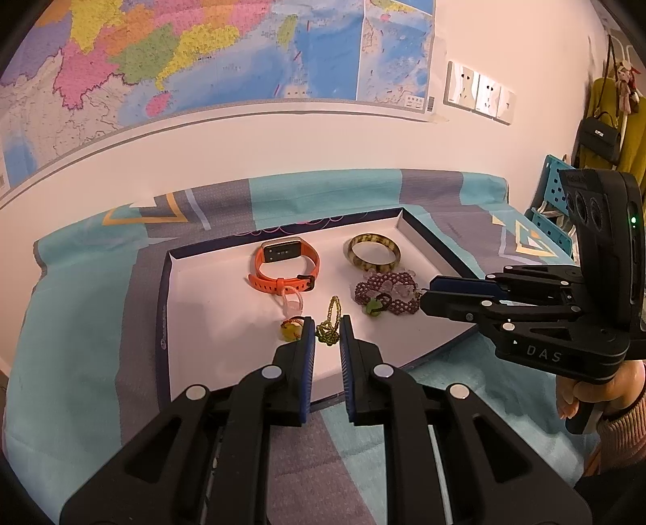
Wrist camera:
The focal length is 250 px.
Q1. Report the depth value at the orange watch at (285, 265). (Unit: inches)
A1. 10.4 in

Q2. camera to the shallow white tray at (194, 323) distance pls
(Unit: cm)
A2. 19.9 cm

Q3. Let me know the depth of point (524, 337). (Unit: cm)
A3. 8.8 cm

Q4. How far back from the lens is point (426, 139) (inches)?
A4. 15.3 in

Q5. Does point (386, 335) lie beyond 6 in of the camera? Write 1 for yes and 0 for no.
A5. 1

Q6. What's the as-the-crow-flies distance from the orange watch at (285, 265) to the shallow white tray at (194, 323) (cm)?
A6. 11.3 cm

